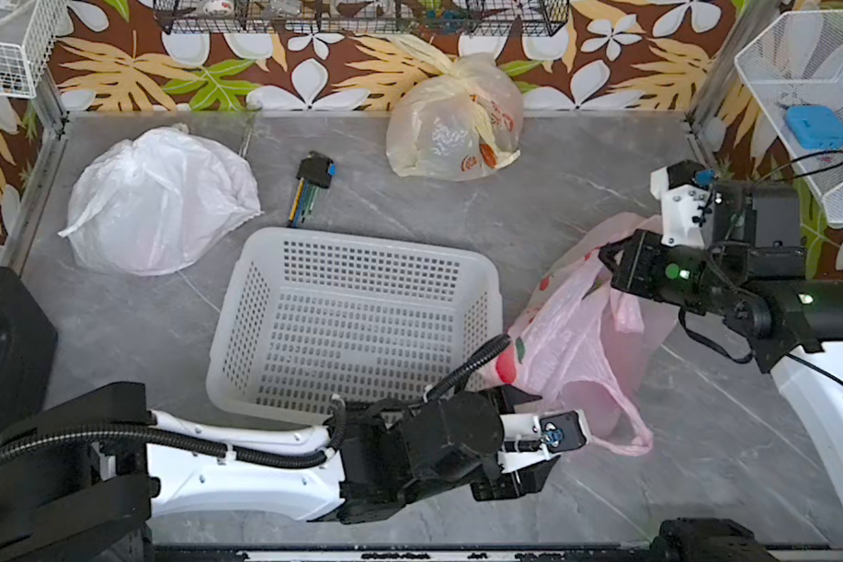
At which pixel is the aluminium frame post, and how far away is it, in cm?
(773, 1), 104.8 cm
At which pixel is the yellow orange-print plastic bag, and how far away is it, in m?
(461, 123), 1.068 m
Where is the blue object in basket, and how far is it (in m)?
(816, 126), 0.847 m
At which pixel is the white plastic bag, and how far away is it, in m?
(193, 195), 0.966 m
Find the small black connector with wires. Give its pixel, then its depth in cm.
(314, 174), 112.4 cm
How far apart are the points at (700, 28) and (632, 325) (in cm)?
64.5
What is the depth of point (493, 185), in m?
1.131
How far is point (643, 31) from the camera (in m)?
1.131
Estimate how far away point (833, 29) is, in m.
0.942
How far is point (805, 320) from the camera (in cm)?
50.5
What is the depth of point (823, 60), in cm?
95.3
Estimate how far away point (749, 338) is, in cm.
52.9
